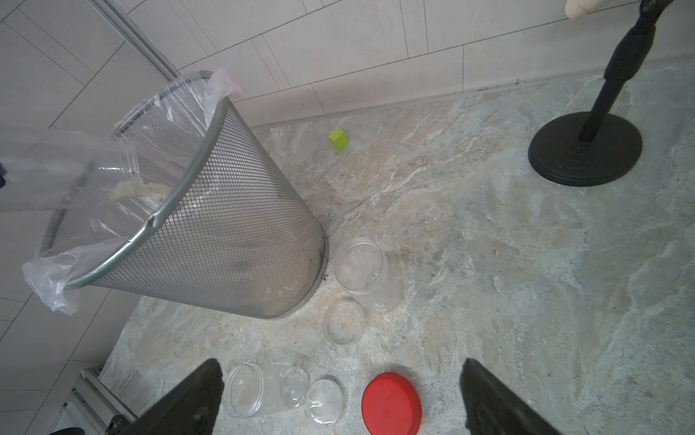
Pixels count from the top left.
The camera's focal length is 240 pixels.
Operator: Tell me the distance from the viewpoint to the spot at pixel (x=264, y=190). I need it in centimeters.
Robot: 28.6 cm, roughly.
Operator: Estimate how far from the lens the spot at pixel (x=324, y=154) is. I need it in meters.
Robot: 0.577 m.
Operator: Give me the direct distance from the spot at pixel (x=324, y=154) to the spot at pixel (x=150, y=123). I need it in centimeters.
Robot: The distance is about 33.0 cm.
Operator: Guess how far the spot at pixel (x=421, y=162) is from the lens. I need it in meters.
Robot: 0.454 m from the camera.
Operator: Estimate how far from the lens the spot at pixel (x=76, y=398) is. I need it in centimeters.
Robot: About 56.9 cm from the camera.
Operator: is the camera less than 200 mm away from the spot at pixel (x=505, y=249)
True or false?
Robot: false
